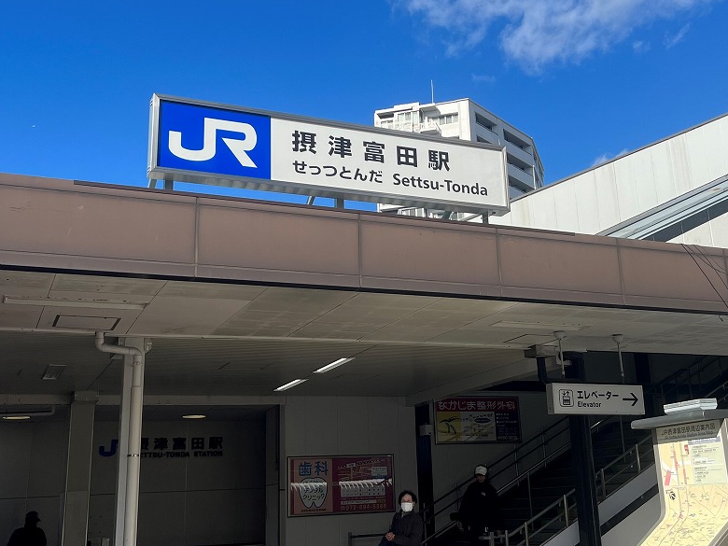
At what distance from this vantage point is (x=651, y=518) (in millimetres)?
13886

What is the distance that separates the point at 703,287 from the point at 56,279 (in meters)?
7.37

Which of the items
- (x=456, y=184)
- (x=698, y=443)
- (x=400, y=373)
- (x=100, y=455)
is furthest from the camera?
(x=100, y=455)

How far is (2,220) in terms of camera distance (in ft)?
24.0

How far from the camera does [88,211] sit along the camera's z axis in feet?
24.9

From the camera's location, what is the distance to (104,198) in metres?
7.65

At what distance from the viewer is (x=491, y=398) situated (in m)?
18.8

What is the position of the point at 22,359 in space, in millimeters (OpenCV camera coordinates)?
(-4706, 1190, 12248)

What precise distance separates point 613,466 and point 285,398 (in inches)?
254

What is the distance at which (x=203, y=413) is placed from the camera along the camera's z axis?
1794cm

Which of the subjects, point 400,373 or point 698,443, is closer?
point 698,443

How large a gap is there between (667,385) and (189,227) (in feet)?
38.3

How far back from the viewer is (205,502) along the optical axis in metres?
19.3

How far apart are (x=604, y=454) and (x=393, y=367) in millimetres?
5231

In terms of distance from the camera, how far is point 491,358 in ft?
45.5

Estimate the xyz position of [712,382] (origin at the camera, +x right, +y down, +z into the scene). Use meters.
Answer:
(6.91, 2.17, 16.59)

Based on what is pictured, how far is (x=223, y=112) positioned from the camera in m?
9.75

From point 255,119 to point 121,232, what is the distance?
9.23ft

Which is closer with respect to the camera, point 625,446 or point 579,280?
point 579,280

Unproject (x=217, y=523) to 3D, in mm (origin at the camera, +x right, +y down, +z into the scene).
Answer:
(-3177, 5474, 19257)

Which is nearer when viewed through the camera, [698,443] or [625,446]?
[698,443]

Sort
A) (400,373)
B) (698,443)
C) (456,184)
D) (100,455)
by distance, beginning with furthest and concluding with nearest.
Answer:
(100,455) → (400,373) → (456,184) → (698,443)

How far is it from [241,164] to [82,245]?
2613 mm
